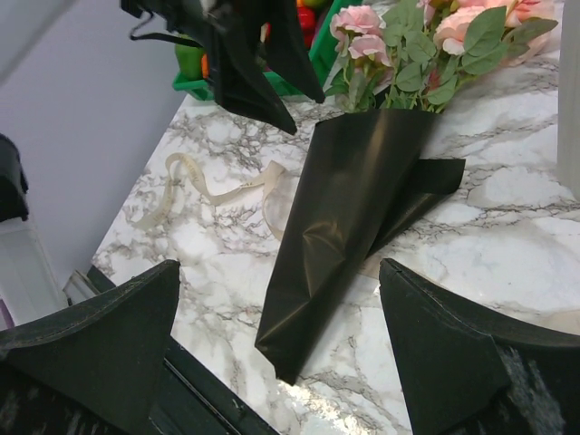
For the fingertips to be even with the cream printed ribbon at (266, 180), the arm must advance 0.324 m.
In the left-right direction, the cream printed ribbon at (266, 180) is displaced from the claw by 0.031 m to the left.
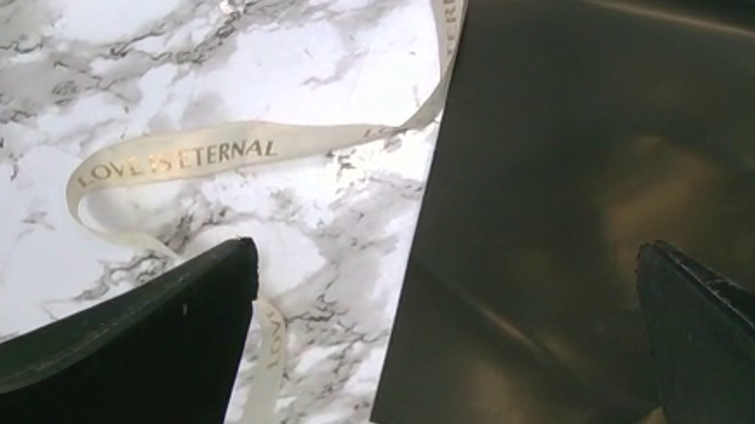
For the fingertips to be even with the cream printed ribbon, the arm must advance 0.154 m.
In the left-right direction, the cream printed ribbon is displaced from the claw by 0.143 m to the left.
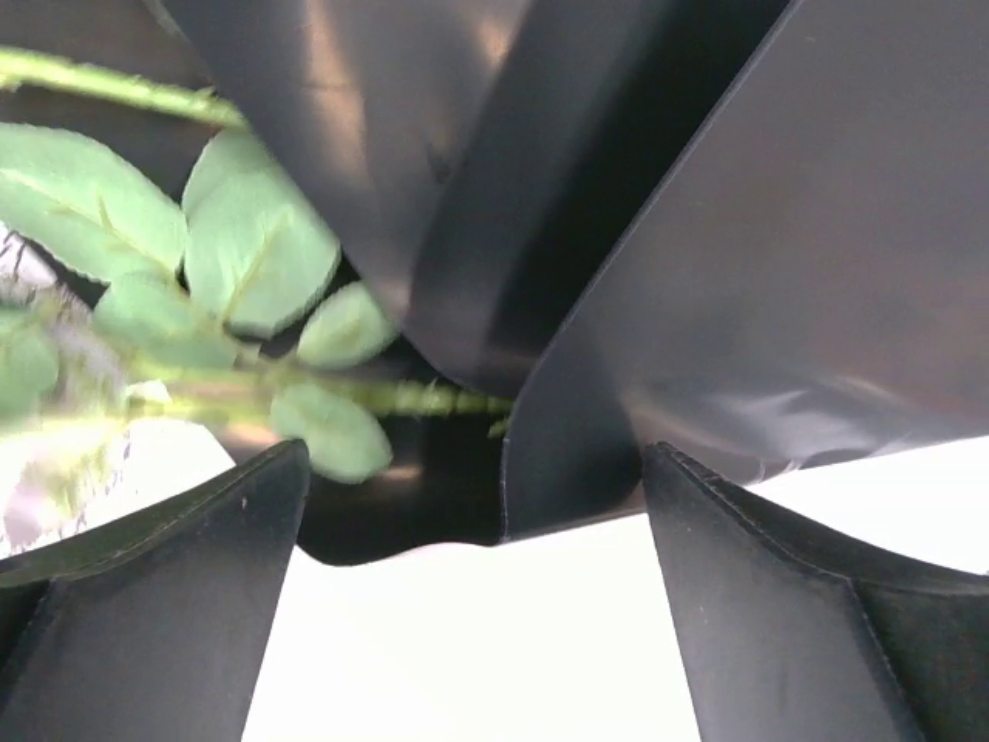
For the fingertips to be even with the thin green flower stem at (53, 73), the arm must advance 0.042 m.
In the left-right direction, the thin green flower stem at (53, 73) is displaced from the claw by 0.083 m to the left.
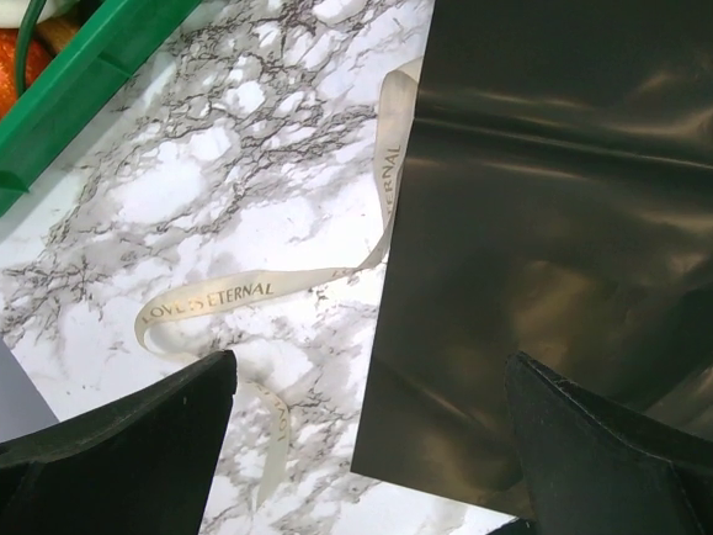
For the fingertips to be even with the cream printed ribbon at (217, 295), the arm must advance 0.156 m.
In the left-right direction, the cream printed ribbon at (217, 295) is displaced from the claw by 0.123 m to the left.
